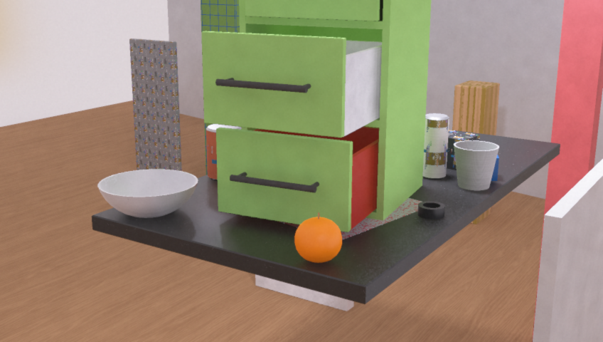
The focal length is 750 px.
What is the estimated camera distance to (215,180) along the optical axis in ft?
5.163

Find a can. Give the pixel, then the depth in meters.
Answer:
(435, 146), 1.562 meters

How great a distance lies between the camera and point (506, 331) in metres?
2.693

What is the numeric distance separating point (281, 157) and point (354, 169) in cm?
12.3

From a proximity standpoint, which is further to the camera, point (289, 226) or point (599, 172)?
point (289, 226)

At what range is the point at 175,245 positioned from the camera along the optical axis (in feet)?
4.116

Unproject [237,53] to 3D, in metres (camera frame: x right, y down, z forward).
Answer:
(-0.102, -0.188, 1.198)

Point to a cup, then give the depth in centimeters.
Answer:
(475,164), 148.9 centimeters

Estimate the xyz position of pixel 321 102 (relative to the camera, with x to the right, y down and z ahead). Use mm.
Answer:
(30, -105, 1156)

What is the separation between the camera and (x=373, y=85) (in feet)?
4.155

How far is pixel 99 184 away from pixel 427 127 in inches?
26.42

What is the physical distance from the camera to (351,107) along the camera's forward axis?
1.185 metres

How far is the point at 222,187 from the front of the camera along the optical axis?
131.7 centimetres

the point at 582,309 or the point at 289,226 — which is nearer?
the point at 582,309

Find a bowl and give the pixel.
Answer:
[148, 187]

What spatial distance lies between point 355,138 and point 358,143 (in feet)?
0.037

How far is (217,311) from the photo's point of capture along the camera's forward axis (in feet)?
9.332

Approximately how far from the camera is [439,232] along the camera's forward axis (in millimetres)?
1278

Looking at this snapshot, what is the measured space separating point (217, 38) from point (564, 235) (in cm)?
61.9
